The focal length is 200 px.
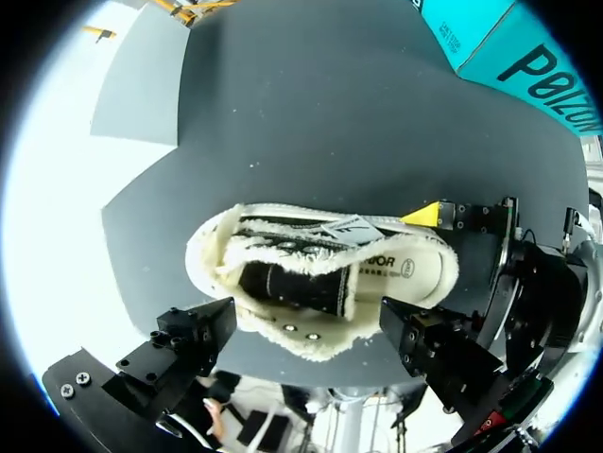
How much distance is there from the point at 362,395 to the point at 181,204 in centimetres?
102.0

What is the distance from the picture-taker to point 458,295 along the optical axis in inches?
6.46

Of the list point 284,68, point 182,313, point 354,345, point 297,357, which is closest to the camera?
point 182,313

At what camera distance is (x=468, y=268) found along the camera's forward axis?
158 mm

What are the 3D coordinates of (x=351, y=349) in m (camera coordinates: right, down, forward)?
(0.060, 0.150, 0.205)

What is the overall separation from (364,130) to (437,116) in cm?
8.3

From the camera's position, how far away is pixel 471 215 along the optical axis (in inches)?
4.40

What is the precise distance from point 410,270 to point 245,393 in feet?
6.729

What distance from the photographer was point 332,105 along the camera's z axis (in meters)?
0.172

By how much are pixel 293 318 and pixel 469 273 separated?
0.194 m

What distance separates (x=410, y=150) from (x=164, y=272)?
0.378 m

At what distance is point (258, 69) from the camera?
0.183 meters

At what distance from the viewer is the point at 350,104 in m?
0.168

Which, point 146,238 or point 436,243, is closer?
point 436,243

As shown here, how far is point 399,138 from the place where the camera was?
16.1 cm

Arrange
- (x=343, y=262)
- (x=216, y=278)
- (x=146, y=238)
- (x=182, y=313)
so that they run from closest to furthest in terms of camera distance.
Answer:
(x=182, y=313) < (x=343, y=262) < (x=216, y=278) < (x=146, y=238)

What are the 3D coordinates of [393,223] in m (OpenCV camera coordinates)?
(0.071, -0.002, 0.144)

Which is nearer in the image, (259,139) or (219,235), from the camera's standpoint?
(219,235)

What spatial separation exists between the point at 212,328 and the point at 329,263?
67 millimetres

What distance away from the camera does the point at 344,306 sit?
0.419 feet

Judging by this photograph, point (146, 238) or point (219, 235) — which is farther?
point (146, 238)

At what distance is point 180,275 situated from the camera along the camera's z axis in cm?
25.7

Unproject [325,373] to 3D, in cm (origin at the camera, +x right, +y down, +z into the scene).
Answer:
(3.2, 20.3, 22.2)
